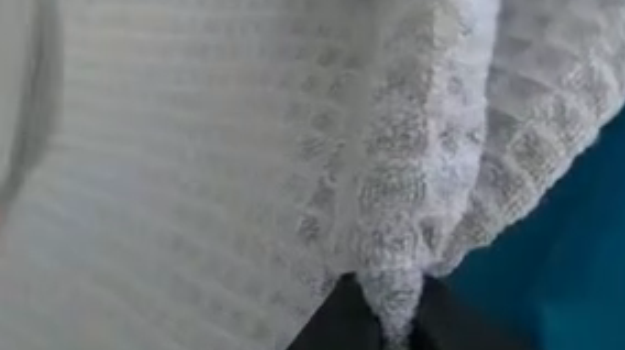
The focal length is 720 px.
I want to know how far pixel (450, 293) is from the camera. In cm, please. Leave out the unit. 9.6
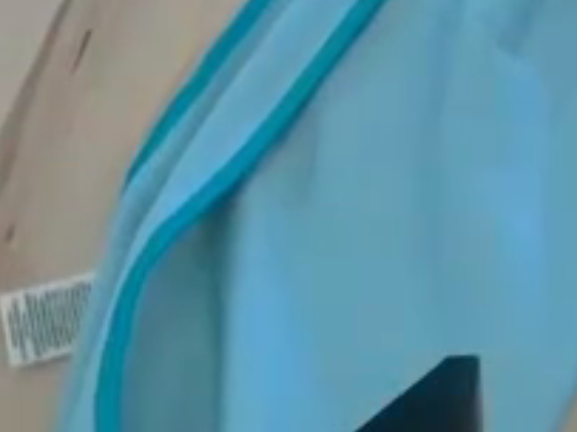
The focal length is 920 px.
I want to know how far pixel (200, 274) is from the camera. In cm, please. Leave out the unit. 30.5
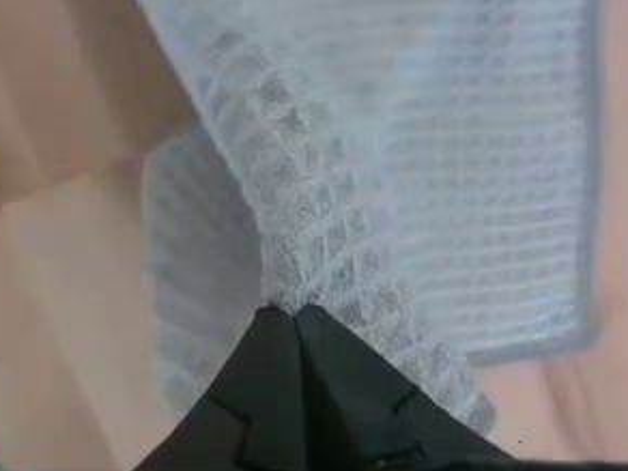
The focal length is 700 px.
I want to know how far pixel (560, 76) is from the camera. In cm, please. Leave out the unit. 24.6
